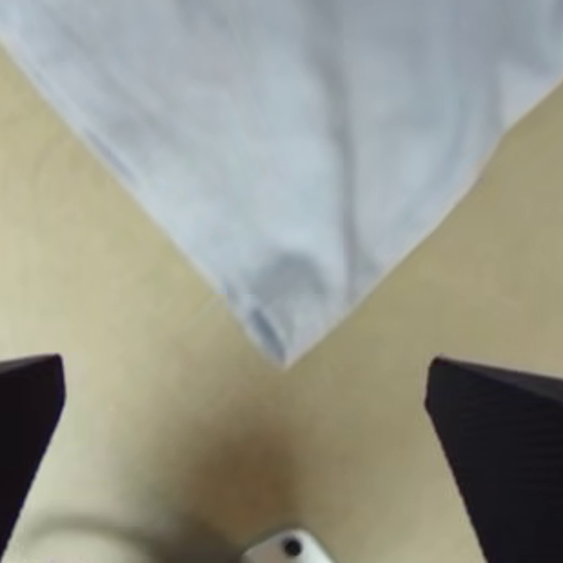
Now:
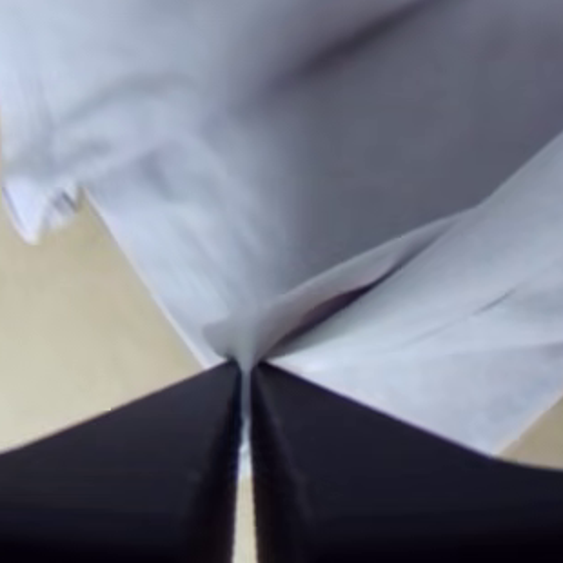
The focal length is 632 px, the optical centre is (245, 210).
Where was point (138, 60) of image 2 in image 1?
out of view
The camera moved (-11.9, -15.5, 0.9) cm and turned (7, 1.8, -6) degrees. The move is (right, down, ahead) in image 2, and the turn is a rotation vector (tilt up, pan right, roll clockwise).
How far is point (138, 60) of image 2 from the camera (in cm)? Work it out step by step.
Match in image 1: out of view, so can't triangulate
Estimated depth: about 21.4 cm
